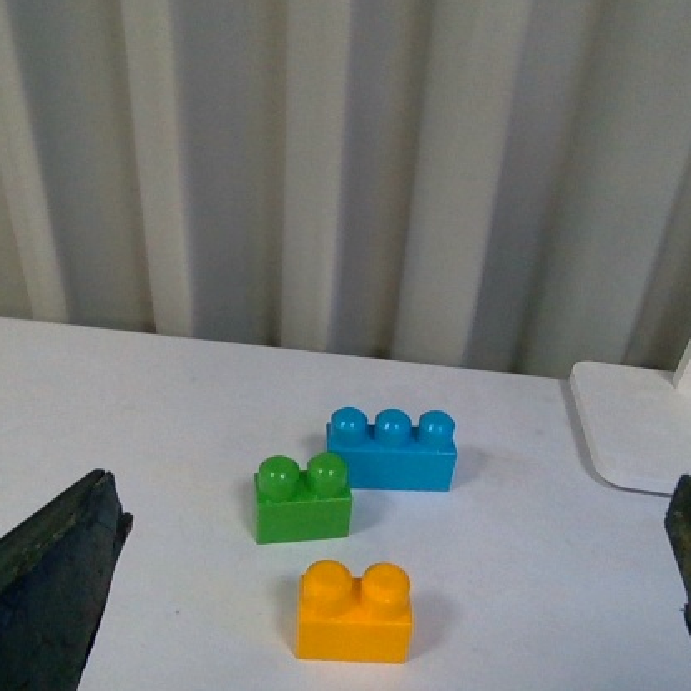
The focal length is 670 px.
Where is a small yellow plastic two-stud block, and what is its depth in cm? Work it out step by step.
Position in the image: (349, 618)
Edges: (297, 608), (412, 614)
Size in the image = √((412 − 297)² + (614 − 608)²) = 115 px
True size ≈ 6.3 cm
Distance from the camera = focal length × true size / size in the image = 670 × 6.3 / 115 = 36.7 cm
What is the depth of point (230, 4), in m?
0.560
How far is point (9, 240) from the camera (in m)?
0.712
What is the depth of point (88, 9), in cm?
57.9
